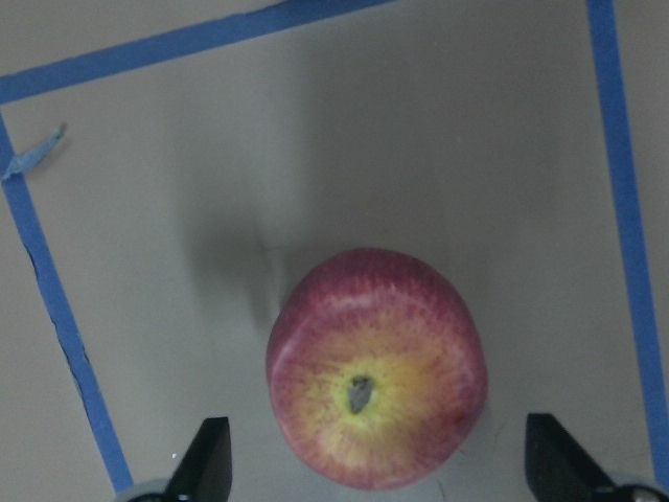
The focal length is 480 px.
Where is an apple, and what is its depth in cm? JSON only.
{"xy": [377, 375], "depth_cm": 15.4}
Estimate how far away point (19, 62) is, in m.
0.180
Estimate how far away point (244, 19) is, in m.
0.178
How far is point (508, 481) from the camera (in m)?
0.216
